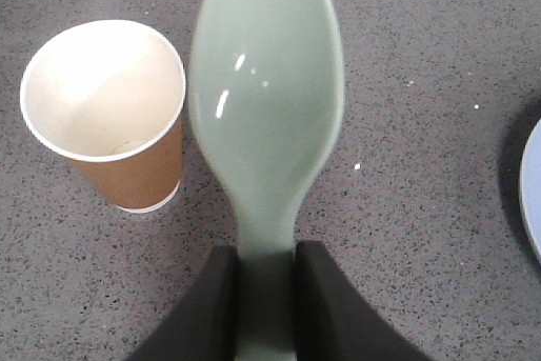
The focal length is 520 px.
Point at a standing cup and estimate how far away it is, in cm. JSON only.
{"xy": [106, 108], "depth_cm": 34.6}
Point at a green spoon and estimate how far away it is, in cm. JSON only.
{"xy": [267, 118], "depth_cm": 14.4}
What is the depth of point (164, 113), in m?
0.33
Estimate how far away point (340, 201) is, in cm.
39.2
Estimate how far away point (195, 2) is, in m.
0.47
